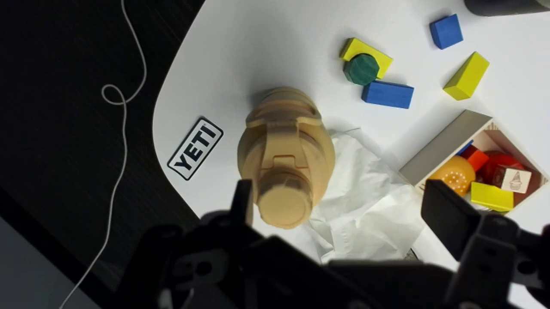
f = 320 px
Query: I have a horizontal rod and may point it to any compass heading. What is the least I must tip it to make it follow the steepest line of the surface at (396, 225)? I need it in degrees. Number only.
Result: 29
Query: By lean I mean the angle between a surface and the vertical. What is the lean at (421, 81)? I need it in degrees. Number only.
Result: 90
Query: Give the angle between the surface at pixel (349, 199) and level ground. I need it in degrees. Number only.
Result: 30
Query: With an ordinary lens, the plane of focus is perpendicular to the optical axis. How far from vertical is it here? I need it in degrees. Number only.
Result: 71
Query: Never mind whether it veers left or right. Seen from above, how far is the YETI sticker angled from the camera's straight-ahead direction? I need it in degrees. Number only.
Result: 34
